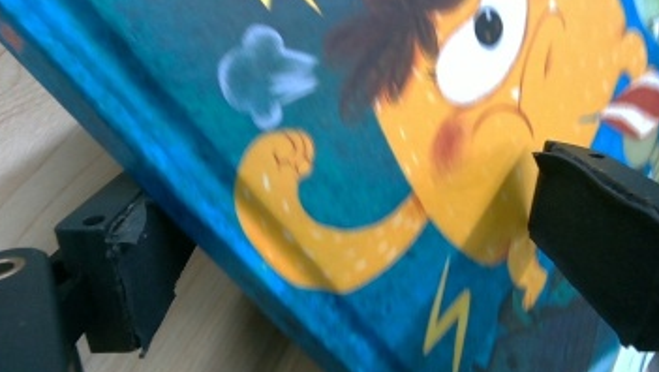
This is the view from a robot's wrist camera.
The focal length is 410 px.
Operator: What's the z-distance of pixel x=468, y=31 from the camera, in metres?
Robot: Approx. 0.097 metres
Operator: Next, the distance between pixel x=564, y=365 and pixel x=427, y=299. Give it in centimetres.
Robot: Approx. 5.4 centimetres
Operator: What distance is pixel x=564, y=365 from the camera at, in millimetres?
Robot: Approx. 115 millimetres
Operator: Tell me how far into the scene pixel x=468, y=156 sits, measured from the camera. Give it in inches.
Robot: Approx. 3.9 inches
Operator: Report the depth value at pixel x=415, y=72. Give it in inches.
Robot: Approx. 3.6 inches
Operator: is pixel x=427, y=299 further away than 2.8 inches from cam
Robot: Yes
